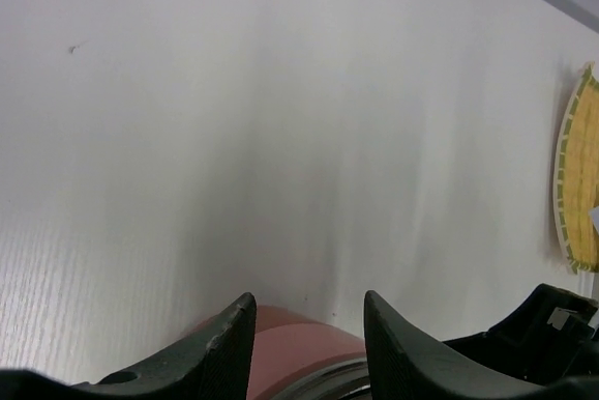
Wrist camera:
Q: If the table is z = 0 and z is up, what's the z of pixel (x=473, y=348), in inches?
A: 4.7 inches
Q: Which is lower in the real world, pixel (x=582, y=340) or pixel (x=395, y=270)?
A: pixel (x=395, y=270)
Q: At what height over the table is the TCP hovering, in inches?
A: 6.2 inches
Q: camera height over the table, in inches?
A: 11.5 inches
